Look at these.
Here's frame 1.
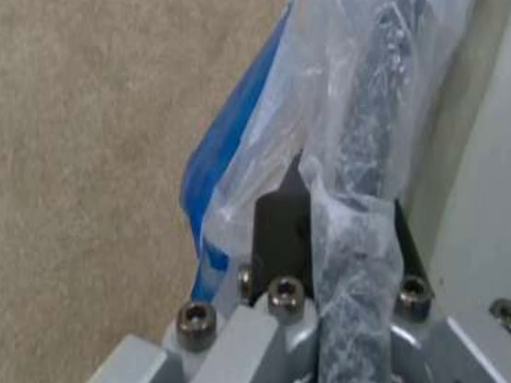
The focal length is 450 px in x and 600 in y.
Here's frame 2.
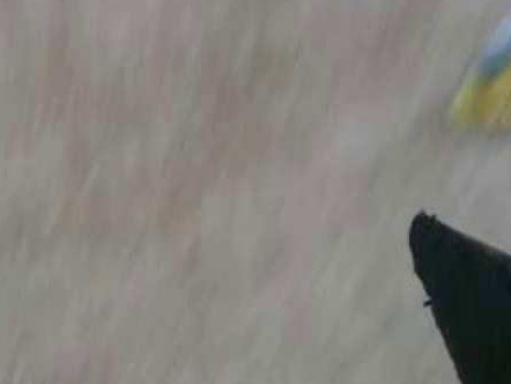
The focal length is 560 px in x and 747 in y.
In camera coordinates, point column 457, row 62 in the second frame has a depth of 0.39m.
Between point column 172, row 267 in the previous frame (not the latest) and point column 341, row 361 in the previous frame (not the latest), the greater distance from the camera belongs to point column 172, row 267 in the previous frame (not the latest).
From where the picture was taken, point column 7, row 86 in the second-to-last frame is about 0.46m away.
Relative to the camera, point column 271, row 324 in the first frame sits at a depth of 0.09m.
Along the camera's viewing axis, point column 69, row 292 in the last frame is 0.38m out.
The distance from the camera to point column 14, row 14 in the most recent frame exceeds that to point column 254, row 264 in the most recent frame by 0.12m.
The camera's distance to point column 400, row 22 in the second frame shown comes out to 0.41m.
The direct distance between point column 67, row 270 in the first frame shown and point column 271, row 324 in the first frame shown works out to 0.36m.
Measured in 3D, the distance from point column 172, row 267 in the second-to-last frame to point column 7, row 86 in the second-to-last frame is 0.22m.
